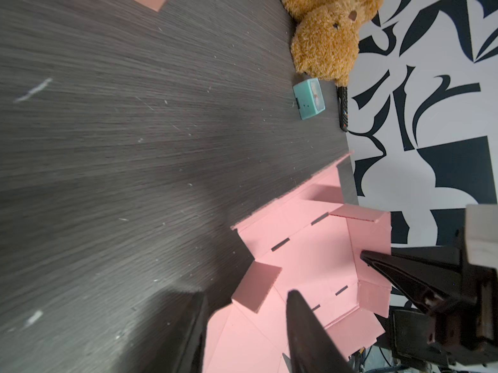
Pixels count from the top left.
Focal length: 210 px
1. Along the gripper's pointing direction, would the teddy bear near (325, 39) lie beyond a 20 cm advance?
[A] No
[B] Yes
B
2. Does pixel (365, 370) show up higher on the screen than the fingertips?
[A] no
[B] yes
A
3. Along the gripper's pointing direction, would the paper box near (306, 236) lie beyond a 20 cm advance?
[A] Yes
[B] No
B
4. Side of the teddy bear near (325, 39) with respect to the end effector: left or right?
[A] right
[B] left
A
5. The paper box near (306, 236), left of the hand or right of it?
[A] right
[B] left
A
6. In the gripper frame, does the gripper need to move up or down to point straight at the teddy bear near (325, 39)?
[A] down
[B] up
B
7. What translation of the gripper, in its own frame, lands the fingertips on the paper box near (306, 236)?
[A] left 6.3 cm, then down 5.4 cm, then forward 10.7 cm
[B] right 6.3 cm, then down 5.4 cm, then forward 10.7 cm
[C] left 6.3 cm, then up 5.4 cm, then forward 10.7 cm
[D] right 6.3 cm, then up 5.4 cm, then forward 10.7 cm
B
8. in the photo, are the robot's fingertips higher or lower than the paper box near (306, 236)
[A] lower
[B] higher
A
